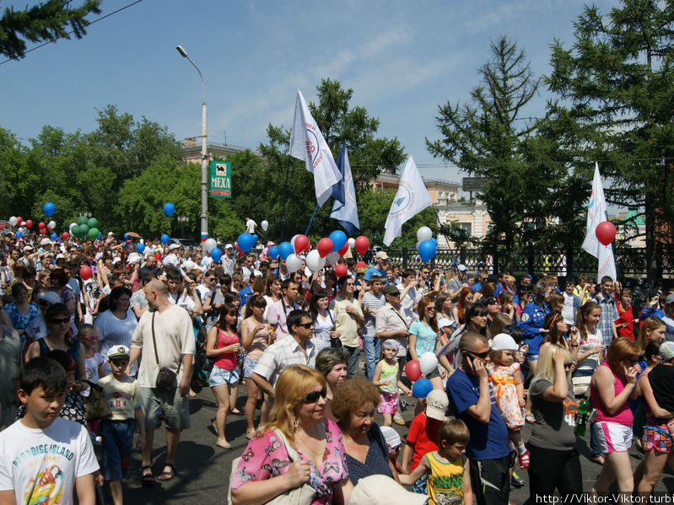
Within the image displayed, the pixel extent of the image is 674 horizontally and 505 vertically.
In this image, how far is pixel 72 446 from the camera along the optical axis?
2.73 meters

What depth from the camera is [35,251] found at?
16.3m

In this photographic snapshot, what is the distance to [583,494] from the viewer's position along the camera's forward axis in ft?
13.9

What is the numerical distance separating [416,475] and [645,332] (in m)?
3.20

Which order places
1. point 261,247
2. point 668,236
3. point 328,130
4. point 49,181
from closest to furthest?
point 668,236 → point 261,247 → point 328,130 → point 49,181

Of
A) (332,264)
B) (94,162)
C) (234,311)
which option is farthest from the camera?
(94,162)

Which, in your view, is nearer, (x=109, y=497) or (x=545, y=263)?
(x=109, y=497)

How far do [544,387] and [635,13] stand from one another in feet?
63.0

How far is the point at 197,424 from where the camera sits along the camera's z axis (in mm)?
6898

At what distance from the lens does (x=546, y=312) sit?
8.83m

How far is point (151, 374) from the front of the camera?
5.05 m

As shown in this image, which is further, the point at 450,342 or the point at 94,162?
the point at 94,162

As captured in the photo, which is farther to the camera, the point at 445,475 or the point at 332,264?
the point at 332,264

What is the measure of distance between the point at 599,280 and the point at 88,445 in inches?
441

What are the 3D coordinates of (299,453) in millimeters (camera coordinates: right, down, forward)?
(-177, 957, 2598)

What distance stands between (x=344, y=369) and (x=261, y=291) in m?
4.45

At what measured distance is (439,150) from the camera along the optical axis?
22.5 meters

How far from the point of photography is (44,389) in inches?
105

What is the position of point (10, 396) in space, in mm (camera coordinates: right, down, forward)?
(-2426, 1071, 4038)

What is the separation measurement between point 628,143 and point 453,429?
18.3m

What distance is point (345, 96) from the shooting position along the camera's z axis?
36508mm

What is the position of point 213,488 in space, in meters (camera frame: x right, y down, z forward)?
(-1.13, 2.16, 5.00)

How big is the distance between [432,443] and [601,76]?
61.1 ft
